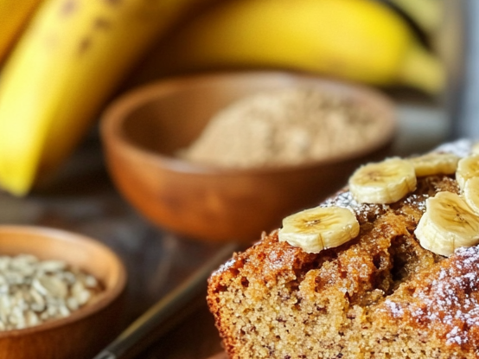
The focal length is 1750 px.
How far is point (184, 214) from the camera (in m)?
0.685
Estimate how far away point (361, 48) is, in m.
0.797
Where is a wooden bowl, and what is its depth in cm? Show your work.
Pixel: (221, 189)
Opposite edges: (106, 157), (386, 151)
Size in the image = √((386 − 106)² + (157 − 151)²) = 280 px
Real size ≈ 11.0 cm
Depth = focal length × real size / size in the image = 1750 × 11.0 / 280 = 68.8 cm
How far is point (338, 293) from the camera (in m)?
0.547
